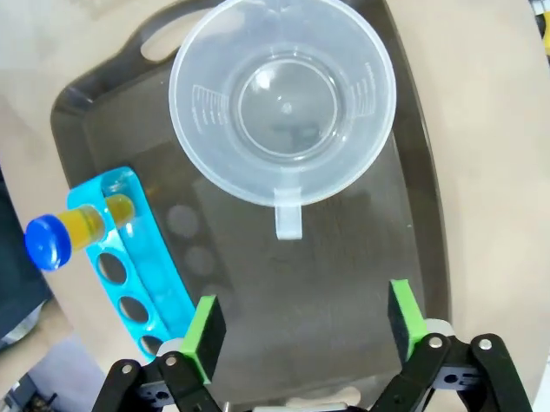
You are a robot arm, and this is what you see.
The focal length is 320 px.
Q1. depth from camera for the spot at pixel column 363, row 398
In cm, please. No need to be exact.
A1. 29

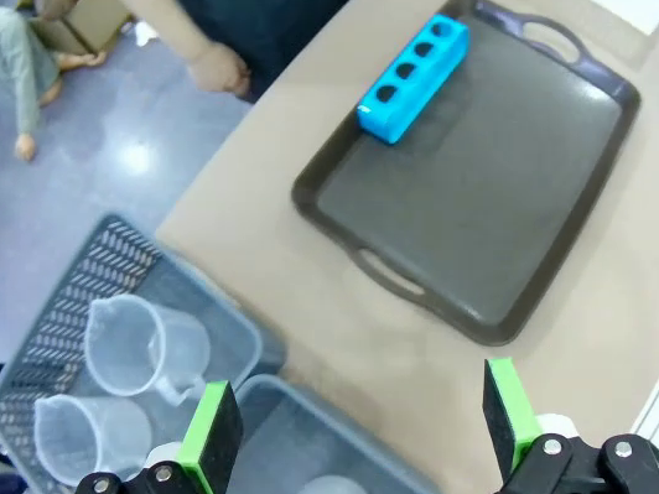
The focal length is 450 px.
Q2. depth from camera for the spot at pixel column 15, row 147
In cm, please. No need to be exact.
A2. 188

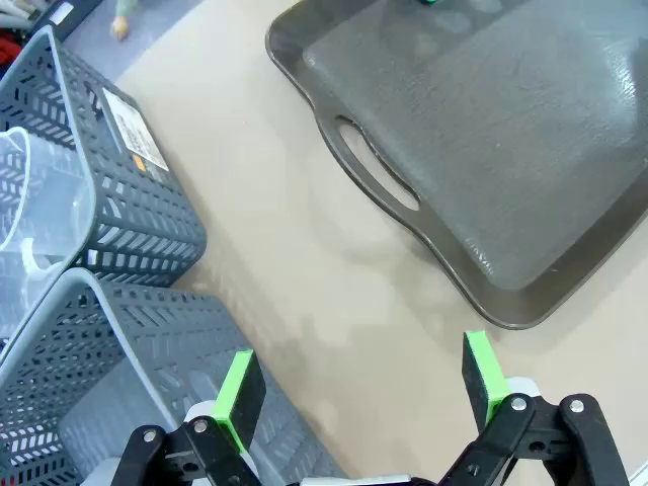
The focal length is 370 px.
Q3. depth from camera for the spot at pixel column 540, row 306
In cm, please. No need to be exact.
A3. 20

